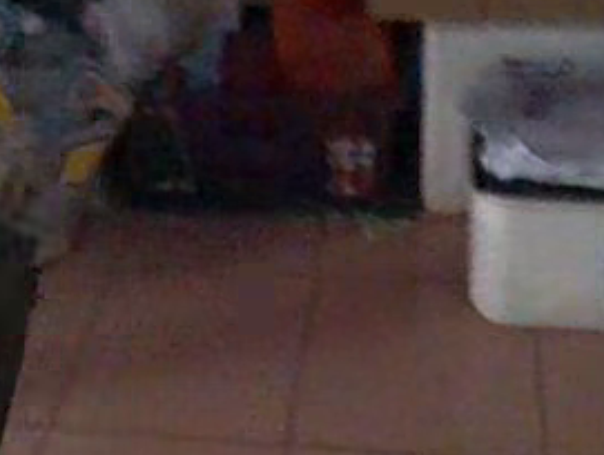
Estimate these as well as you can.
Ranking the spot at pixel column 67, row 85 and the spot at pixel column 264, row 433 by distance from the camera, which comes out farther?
spot at pixel column 67, row 85
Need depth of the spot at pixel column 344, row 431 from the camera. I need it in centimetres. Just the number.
101.9
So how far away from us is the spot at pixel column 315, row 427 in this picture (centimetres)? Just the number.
102.6
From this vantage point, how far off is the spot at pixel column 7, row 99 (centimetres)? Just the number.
107.7
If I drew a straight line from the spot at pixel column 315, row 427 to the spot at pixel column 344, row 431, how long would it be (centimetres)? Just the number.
3.4
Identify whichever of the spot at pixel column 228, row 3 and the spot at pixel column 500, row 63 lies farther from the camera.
spot at pixel column 228, row 3
